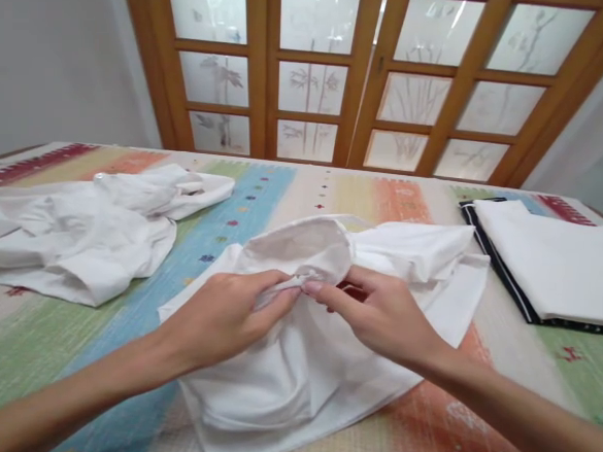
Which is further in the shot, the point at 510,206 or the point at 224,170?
the point at 224,170

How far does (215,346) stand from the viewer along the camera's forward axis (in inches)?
8.68

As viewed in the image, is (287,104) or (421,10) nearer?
(421,10)

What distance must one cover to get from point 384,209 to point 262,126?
1.764 metres

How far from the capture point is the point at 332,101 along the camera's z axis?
201.0cm

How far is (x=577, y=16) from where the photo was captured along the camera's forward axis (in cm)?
146.9

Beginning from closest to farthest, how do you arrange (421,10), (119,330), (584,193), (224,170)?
(119,330) → (224,170) → (421,10) → (584,193)

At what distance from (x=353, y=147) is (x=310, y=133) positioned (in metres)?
0.324

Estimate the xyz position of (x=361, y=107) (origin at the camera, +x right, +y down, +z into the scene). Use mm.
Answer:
(378, -980, 1976)

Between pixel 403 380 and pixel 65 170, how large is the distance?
85.1 cm

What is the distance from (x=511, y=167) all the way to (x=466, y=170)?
0.882ft

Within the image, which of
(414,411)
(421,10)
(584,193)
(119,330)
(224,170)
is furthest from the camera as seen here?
(584,193)

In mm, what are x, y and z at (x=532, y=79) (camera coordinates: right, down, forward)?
(1294, -1089, 1739)

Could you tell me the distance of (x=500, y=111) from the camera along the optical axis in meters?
1.877

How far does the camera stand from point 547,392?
336mm

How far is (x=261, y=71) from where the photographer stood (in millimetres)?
1900

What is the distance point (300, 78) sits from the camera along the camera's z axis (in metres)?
1.955

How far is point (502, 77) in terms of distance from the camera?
1.775 meters

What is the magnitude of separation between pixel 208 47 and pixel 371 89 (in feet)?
3.218

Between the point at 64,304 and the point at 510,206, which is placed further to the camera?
the point at 510,206

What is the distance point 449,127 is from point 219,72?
4.932ft

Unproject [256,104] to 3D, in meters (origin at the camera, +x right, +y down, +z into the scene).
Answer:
(-0.283, -1.036, 2.071)

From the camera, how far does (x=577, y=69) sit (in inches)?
63.10
